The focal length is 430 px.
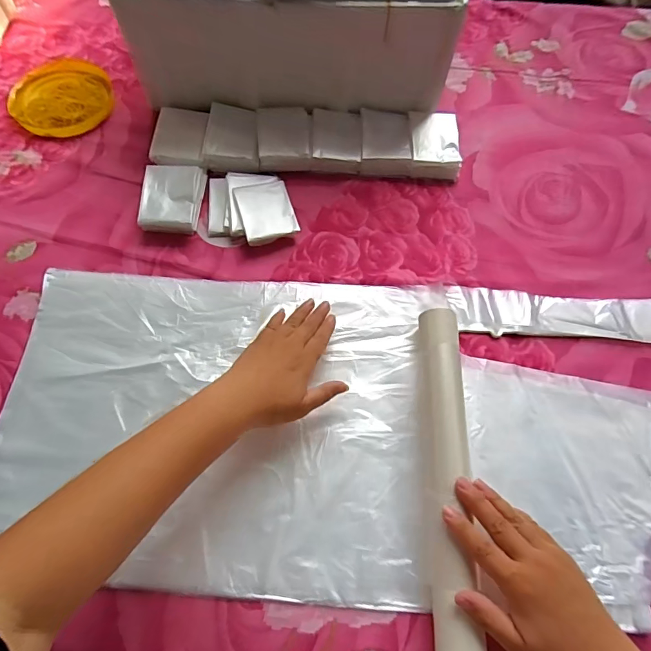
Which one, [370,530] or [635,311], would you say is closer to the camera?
[370,530]

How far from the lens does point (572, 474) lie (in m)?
0.405

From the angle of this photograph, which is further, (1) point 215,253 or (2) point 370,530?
(1) point 215,253

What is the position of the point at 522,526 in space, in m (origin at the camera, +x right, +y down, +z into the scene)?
(0.160, 0.165, 0.341)

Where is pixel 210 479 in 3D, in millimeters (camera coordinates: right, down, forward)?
(-109, 147, 397)

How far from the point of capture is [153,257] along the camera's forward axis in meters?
0.509

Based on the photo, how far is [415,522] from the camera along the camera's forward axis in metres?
0.380

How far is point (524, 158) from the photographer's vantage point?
57.9 cm

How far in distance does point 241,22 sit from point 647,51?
0.602 m

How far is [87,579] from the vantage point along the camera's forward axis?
0.260 m

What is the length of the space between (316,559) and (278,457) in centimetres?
9.7

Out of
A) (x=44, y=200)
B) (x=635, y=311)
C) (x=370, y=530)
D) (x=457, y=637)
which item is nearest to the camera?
(x=457, y=637)

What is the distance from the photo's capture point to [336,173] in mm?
561

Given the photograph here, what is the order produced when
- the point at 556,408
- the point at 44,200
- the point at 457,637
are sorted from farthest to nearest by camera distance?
the point at 44,200, the point at 556,408, the point at 457,637

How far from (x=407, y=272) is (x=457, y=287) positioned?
0.195ft

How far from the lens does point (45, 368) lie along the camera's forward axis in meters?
0.444

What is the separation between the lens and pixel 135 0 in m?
0.486

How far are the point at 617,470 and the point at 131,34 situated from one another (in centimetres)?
70.7

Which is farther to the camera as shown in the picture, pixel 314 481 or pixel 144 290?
pixel 144 290

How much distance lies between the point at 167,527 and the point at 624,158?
69.6 cm

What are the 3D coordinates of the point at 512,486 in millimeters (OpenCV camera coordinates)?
(177, 154, 399)

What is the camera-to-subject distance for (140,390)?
434 millimetres

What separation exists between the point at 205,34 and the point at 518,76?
44.2 centimetres
